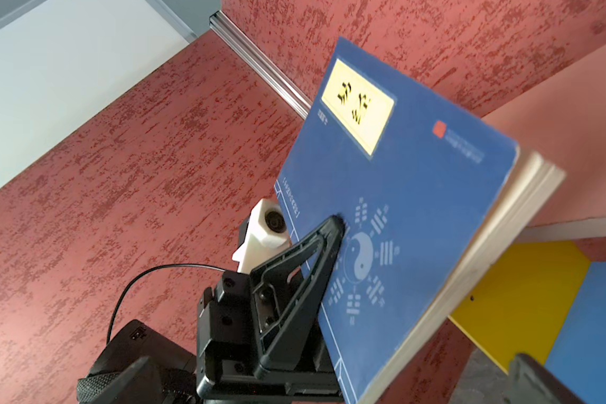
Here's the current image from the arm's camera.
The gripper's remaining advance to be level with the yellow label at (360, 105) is 149 mm.
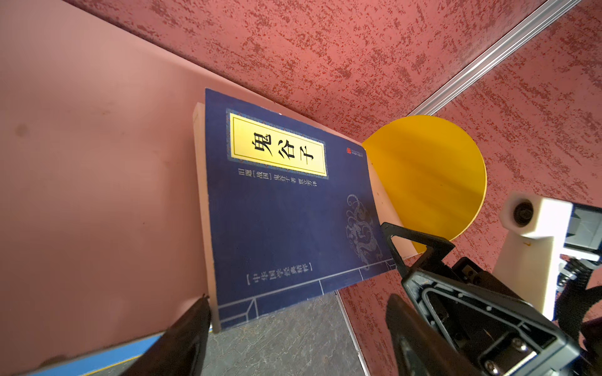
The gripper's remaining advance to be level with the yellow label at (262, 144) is 91 mm.
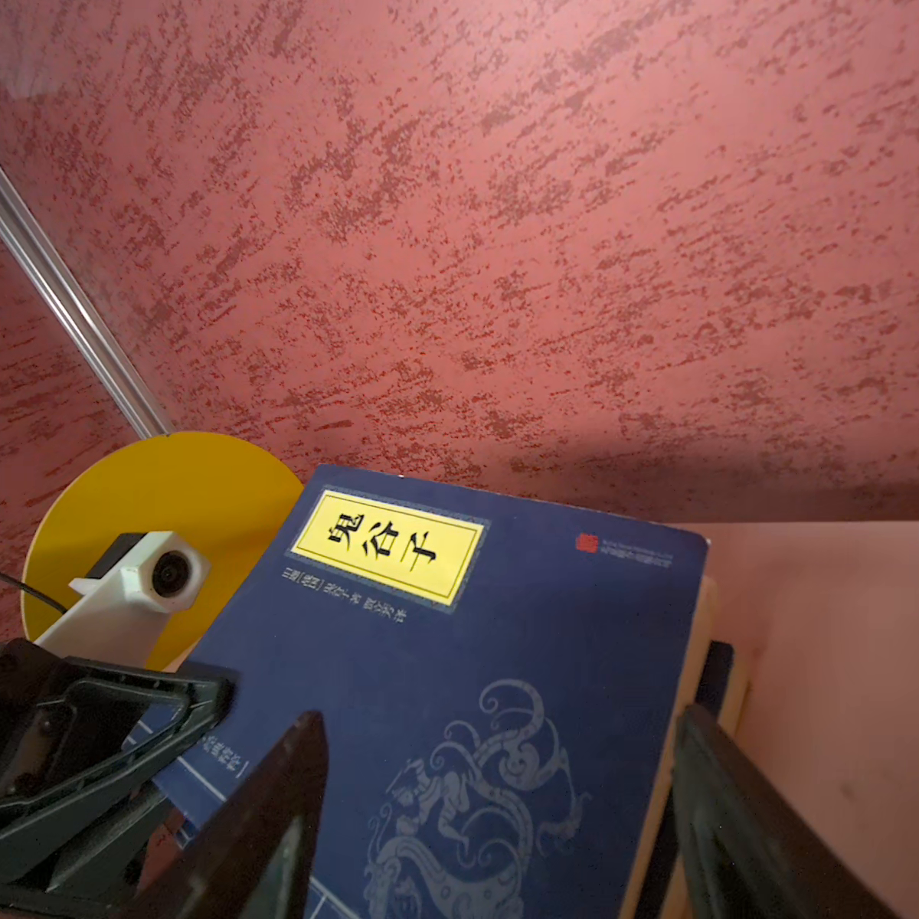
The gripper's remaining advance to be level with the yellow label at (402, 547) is 93 mm.
